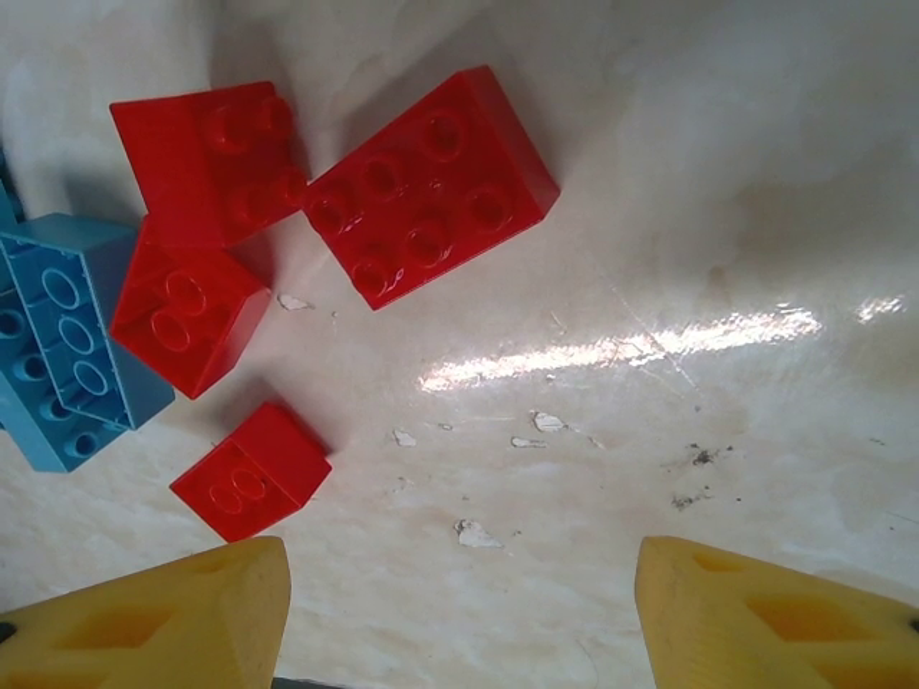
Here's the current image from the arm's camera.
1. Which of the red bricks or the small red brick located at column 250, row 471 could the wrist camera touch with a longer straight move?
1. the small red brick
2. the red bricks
1
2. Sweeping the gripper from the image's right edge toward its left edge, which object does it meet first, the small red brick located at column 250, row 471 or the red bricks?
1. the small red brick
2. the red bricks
2
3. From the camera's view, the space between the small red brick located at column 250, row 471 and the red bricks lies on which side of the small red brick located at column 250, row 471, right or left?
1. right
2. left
1
